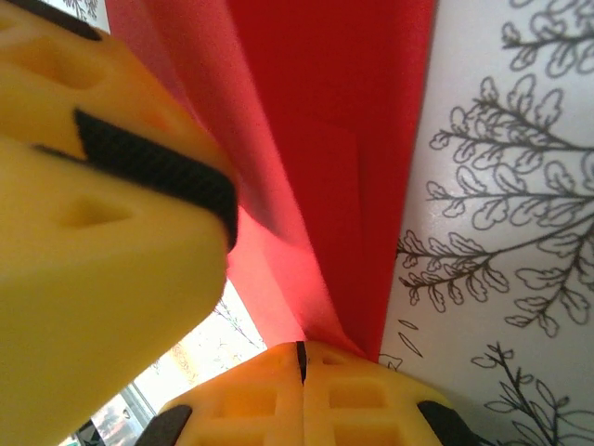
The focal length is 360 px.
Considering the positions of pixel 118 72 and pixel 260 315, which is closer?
pixel 118 72

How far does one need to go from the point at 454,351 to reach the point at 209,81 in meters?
0.069

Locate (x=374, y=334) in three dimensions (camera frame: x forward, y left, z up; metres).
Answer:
(0.074, -0.015, -0.023)

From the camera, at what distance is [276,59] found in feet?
0.201

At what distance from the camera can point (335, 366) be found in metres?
0.076

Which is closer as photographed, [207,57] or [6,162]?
[6,162]

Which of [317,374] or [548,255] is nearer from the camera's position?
[548,255]

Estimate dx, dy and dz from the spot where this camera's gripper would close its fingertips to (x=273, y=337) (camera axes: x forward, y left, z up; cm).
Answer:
(0.9, 0.9, 0.3)

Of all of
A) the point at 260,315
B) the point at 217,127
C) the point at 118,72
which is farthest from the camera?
the point at 260,315

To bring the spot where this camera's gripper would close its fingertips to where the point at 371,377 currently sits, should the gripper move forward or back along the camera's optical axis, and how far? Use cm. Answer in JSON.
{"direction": "back", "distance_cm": 2.2}

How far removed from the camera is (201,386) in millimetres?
69

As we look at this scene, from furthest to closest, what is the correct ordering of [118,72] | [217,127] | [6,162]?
[217,127] → [118,72] → [6,162]

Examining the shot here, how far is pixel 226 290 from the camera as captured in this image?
0.380 feet

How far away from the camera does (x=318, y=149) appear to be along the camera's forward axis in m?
0.064

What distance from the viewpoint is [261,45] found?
0.201ft

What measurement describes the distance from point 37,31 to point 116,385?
0.166ft

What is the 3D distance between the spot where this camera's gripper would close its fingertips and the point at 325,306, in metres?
0.023

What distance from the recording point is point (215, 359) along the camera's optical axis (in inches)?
5.64

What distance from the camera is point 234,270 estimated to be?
102mm

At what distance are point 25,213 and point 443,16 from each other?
5.1 cm

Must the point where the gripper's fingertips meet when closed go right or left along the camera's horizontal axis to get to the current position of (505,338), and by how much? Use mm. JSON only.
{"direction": "right", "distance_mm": 30}

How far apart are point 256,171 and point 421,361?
0.162ft

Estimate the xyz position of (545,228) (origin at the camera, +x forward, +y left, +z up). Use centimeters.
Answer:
(4.6, -3.1, -0.1)

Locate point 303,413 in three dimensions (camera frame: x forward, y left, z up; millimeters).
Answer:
(60, -1, -32)

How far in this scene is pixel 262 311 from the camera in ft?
0.330

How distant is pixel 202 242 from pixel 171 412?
3.8cm

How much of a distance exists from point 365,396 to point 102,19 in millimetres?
129
